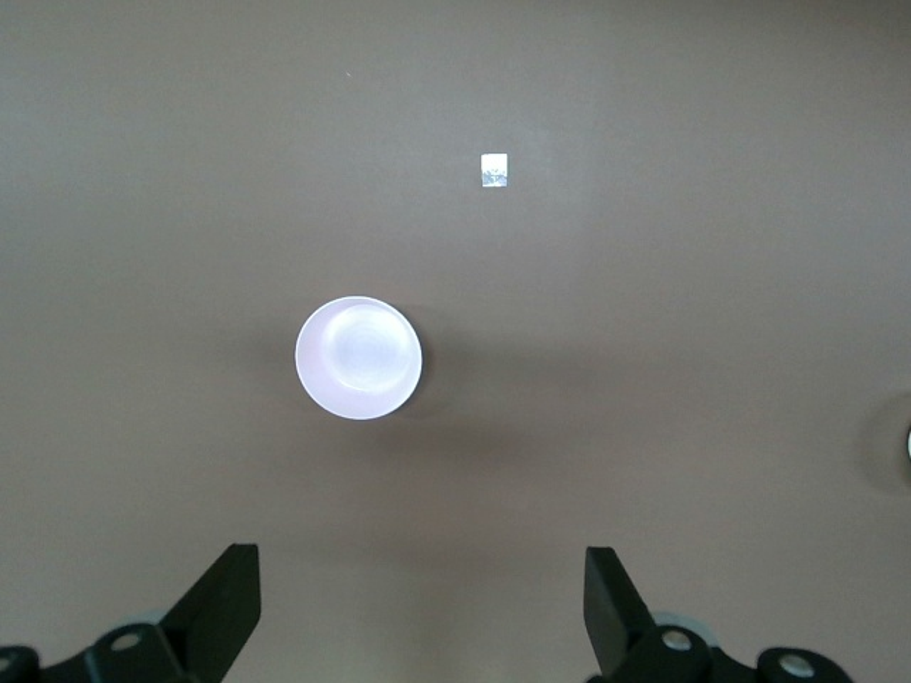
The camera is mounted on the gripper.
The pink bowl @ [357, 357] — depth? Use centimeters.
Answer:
~57.2 cm
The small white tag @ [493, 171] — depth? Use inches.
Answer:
~21.0 in
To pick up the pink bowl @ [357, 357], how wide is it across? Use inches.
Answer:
~5.0 in
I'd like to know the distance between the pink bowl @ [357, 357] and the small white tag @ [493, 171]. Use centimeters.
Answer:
~23.1 cm
